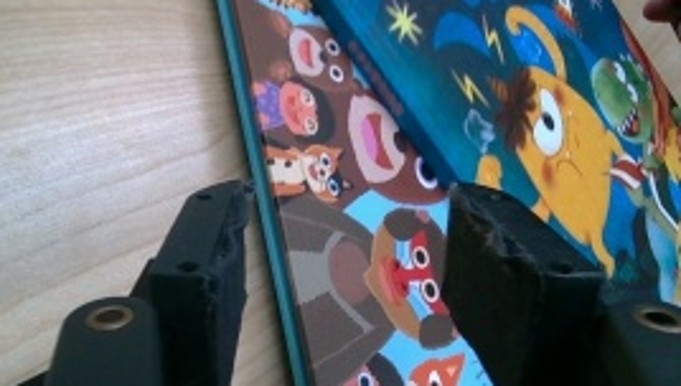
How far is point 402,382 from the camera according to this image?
0.513 ft

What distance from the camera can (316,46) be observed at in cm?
18.0

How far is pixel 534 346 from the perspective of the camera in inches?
3.13

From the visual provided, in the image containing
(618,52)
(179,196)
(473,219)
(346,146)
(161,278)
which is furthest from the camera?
(618,52)

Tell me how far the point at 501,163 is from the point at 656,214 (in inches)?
4.86

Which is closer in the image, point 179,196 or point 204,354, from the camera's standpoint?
point 204,354

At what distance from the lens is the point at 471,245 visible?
3.87 inches

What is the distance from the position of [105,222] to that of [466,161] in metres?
0.12

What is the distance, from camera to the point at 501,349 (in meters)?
0.09

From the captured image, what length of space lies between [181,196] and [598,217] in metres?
0.18

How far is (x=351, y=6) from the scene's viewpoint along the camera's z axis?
18.9 centimetres

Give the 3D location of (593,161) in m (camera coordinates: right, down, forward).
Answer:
(0.115, -0.014, 0.263)

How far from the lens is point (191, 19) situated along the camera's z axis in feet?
0.57

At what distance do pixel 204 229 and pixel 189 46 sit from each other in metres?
0.10

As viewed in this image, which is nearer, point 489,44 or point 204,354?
point 204,354

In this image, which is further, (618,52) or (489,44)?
(618,52)

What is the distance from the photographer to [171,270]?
74 mm

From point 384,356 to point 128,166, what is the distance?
88 millimetres

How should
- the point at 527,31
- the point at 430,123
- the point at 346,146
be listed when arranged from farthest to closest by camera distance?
1. the point at 527,31
2. the point at 430,123
3. the point at 346,146

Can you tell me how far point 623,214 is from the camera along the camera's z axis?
265 mm

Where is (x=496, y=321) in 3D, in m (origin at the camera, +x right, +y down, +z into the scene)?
(0.025, 0.020, 0.089)

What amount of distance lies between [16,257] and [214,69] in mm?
84

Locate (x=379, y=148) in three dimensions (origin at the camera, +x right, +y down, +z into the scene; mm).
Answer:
(12, -14, 183)
